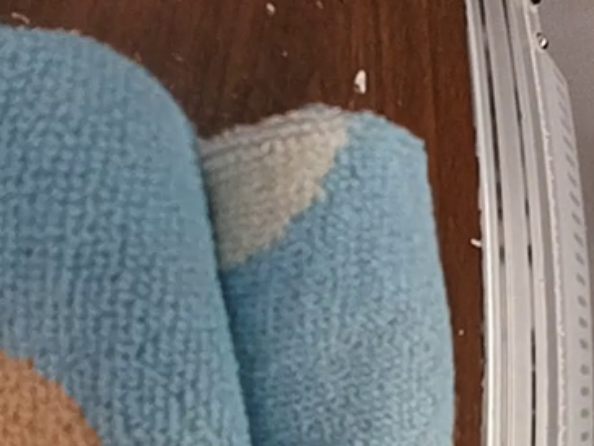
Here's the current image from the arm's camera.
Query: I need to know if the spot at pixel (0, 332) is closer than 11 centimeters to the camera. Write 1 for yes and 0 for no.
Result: 1
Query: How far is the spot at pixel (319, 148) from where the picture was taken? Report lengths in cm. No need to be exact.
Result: The estimated depth of the spot at pixel (319, 148) from the camera is 6 centimeters.
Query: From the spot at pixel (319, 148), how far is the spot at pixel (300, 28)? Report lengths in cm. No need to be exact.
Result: The estimated distance from the spot at pixel (300, 28) to the spot at pixel (319, 148) is 7 centimeters.
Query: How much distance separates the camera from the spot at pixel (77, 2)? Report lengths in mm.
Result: The range from the camera to the spot at pixel (77, 2) is 83 millimeters.
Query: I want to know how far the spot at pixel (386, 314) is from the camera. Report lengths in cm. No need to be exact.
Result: The range from the camera to the spot at pixel (386, 314) is 6 centimeters.
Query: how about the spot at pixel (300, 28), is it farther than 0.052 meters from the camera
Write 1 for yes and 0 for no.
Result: 1
